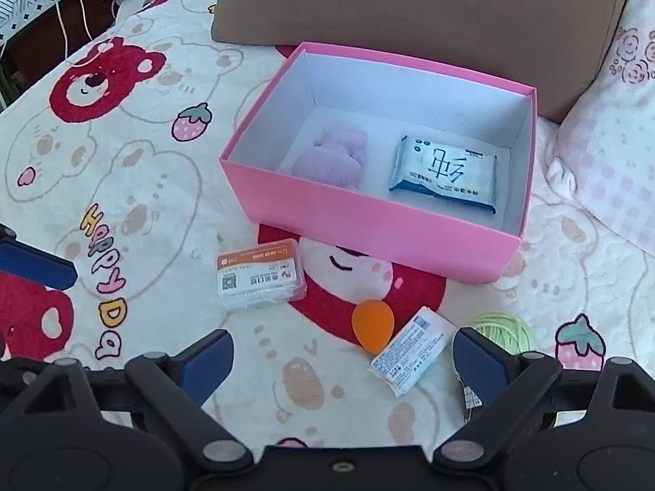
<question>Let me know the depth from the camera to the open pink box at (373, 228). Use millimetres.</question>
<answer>Its depth is about 372 millimetres.</answer>
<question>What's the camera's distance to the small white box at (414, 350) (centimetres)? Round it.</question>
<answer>The camera is 36 centimetres from the small white box at (414, 350).</answer>
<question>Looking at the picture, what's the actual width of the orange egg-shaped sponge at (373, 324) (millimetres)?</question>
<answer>I'd say 40 millimetres.</answer>
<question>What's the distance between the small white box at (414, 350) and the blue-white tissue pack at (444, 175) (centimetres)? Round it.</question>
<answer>~20 centimetres</answer>
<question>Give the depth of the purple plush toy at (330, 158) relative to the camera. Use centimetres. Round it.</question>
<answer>I'd estimate 45 centimetres.</answer>
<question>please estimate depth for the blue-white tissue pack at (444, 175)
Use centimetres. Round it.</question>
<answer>It's 45 centimetres away.</answer>
